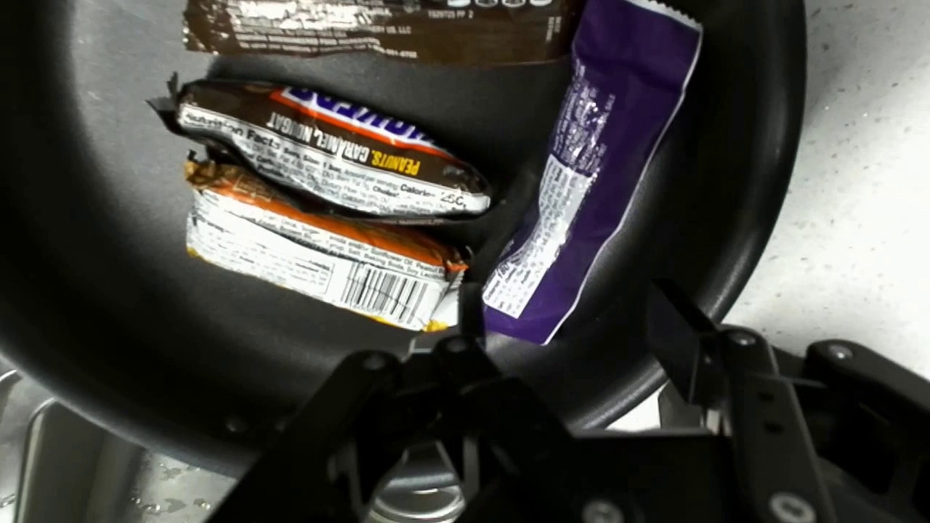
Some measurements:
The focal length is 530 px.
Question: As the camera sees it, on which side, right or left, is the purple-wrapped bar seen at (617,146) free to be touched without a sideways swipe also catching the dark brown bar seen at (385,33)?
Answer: right

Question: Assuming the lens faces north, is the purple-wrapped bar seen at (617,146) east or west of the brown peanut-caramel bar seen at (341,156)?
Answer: east

